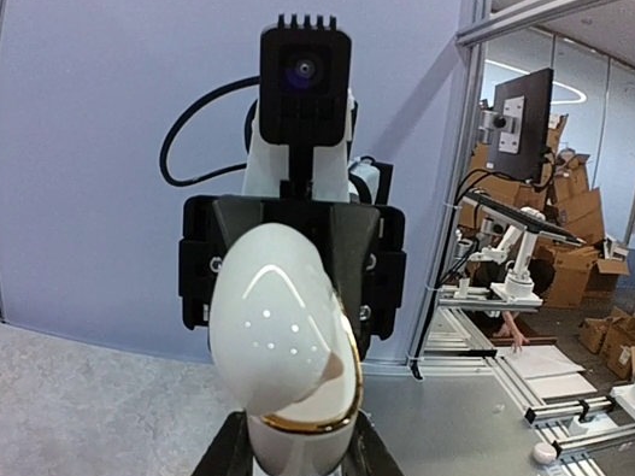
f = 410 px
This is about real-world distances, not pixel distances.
Please give distance of the point at (187, 39) from the point at (383, 295).
~27.7 inches
Determine whether the point at (460, 329) is positioned at a distance of less than 20 inches from the camera. Answer yes or no.
no
The point at (383, 295) further away than the point at (187, 39)? Answer yes or no.
no
Out of the point at (622, 166) and the point at (159, 458), which one is the farther away?
the point at (622, 166)
Measure the straight-line distance from the point at (159, 458) to the point at (510, 86).
~37.4 inches
Give me the range from the camera to the point at (510, 86).
~30.0 inches
Depth of the point at (200, 59) from the viewer?
~27.7 inches
